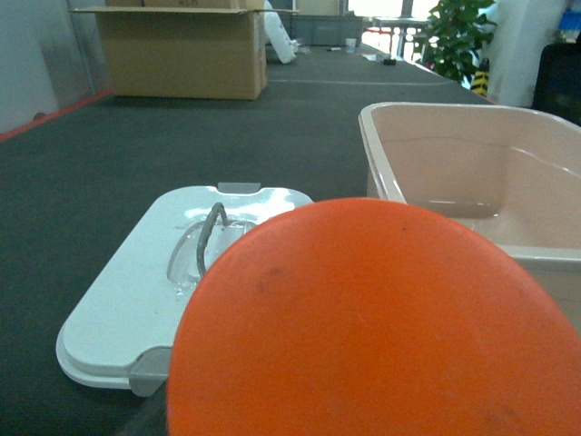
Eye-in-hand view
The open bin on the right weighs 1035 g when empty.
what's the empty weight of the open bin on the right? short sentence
The open bin weighs 1035 g when empty.
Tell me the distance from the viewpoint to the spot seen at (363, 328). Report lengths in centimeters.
6.8 cm
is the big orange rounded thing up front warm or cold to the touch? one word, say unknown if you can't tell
Unknown
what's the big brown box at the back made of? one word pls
Cardboard
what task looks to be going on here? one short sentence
It may be handling the white lid or the open bin, but this one frame doesn't make the task clear.
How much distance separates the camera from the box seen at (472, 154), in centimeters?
48.4 cm
